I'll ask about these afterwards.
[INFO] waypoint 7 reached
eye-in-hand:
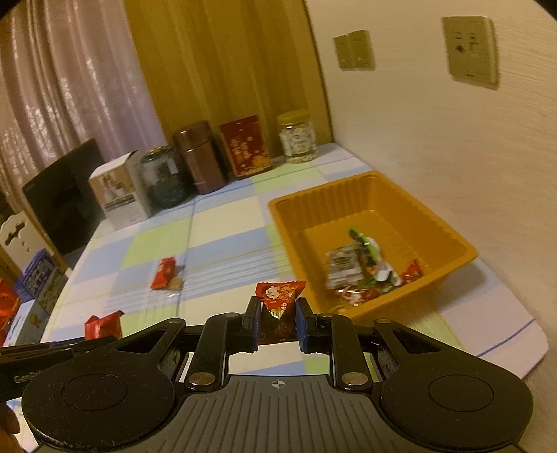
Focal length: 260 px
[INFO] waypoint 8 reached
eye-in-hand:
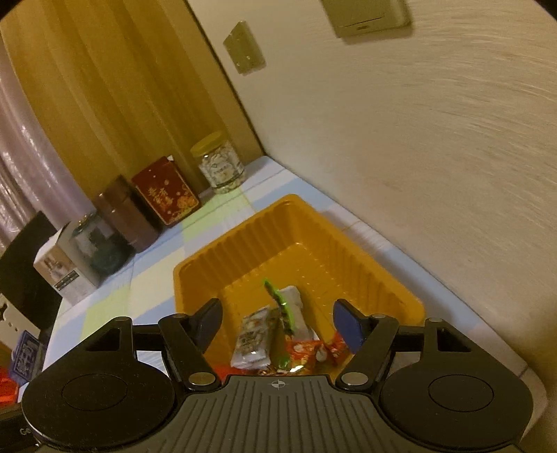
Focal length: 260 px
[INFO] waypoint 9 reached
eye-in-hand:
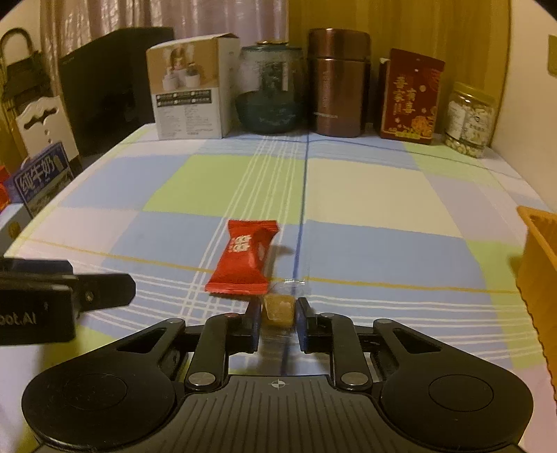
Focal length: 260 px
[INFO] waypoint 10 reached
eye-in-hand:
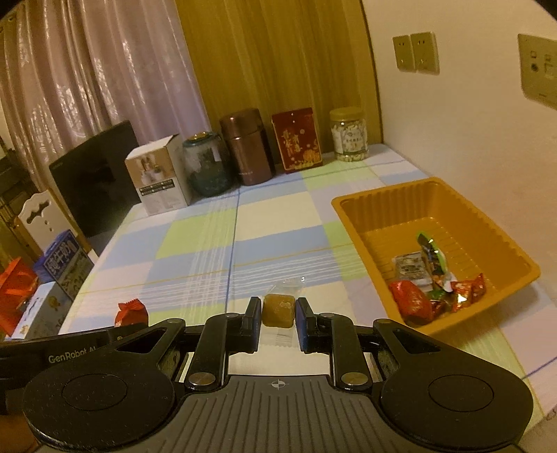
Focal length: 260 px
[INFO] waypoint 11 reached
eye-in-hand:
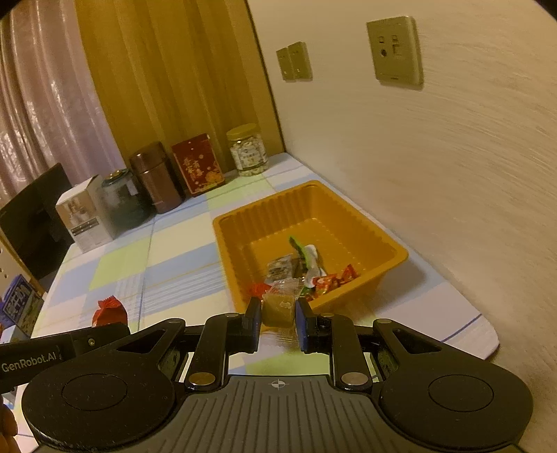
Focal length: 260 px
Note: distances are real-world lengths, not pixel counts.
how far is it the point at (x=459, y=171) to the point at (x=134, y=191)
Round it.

about 0.76 m

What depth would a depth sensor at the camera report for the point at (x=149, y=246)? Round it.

about 0.58 m

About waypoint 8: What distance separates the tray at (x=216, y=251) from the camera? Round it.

about 0.37 m

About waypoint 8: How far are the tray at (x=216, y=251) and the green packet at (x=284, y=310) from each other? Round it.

about 0.14 m

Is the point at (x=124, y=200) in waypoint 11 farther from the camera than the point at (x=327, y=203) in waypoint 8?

yep

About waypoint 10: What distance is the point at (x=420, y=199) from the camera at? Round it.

about 0.40 m

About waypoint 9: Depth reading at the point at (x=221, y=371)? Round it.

about 0.06 m

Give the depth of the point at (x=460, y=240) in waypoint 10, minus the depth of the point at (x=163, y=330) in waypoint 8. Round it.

0.26 m

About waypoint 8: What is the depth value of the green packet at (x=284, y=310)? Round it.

about 0.28 m

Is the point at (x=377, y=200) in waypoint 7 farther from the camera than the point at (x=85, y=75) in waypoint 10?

nope

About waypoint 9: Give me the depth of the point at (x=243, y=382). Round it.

about 0.06 m

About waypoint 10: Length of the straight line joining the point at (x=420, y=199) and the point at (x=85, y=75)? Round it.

about 1.84 m

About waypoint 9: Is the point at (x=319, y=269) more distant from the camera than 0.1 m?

yep

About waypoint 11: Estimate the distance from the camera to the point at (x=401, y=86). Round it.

about 0.25 m

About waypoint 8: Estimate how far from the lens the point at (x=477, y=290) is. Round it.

about 0.19 m

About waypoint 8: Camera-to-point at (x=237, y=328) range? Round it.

about 0.32 m

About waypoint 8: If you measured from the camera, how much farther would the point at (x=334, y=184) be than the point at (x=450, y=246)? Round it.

about 0.19 m

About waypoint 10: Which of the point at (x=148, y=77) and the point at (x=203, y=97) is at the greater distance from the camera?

the point at (x=148, y=77)

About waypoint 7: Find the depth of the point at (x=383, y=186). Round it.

about 0.41 m

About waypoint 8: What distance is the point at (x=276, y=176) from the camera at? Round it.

about 0.59 m

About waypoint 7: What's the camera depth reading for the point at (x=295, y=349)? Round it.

about 0.29 m

